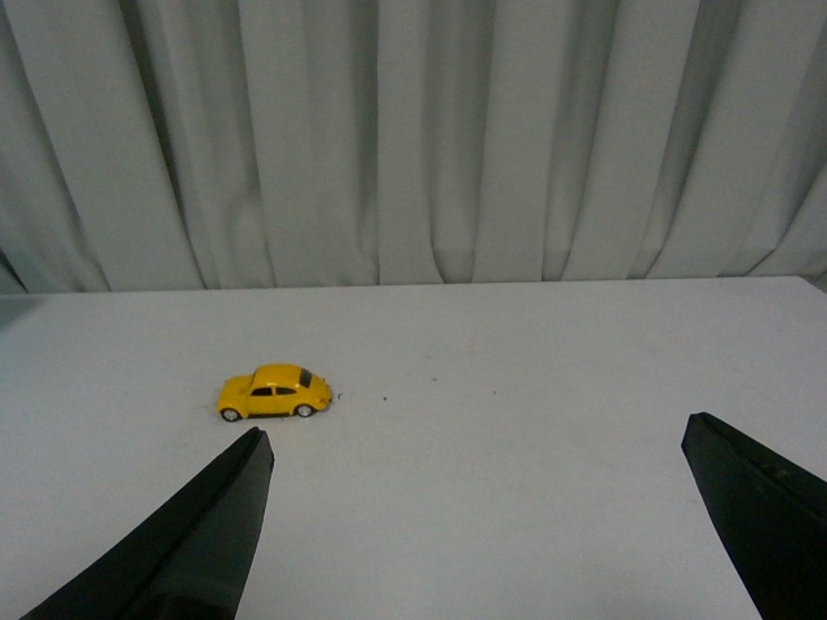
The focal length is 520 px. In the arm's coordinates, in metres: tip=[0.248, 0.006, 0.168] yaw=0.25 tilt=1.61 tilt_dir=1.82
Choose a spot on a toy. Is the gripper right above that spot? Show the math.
Toy: pixel (274, 394)
Spot straight below the gripper: below the picture
Offset right in the picture ≈ -0.138 m
Offset up in the picture ≈ 0.297 m
Picture right, in the arm's axes = (cos(yaw), sin(yaw)) = (cos(0.25), sin(0.25)) = (0.969, 0.247)
Picture up, in the arm's axes = (-sin(yaw), cos(yaw)) = (-0.247, 0.969)
Move = offset right × picture right + offset up × picture up = -0.138 × (0.969, 0.247) + 0.297 × (-0.247, 0.969) = (-0.207, 0.254) m
New position = tip + move = (0.248, 0.006) + (-0.207, 0.254) = (0.041, 0.260) m
Length of the move = √((-0.207)² + 0.254²) = 0.328 m
Lined up (within 0.02 m)? 0.328 ≥ 0.02, so no
